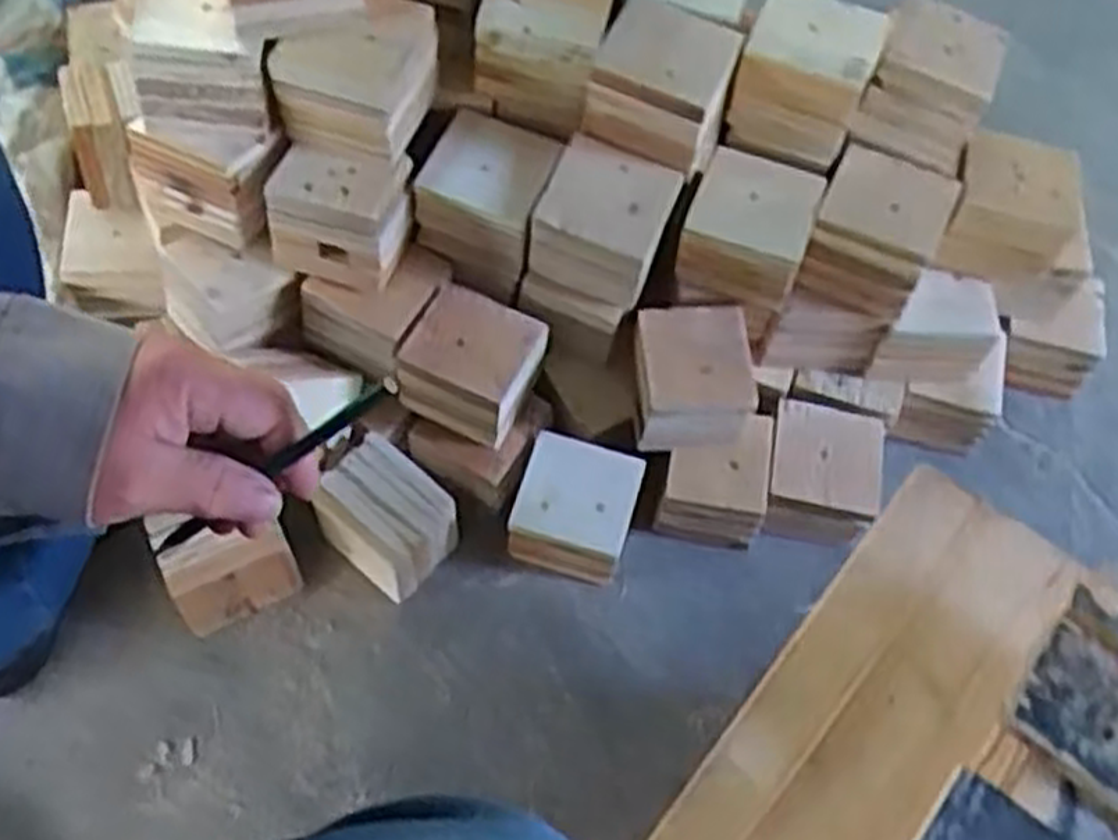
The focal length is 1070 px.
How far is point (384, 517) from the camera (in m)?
0.837
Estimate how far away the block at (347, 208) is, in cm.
82.0
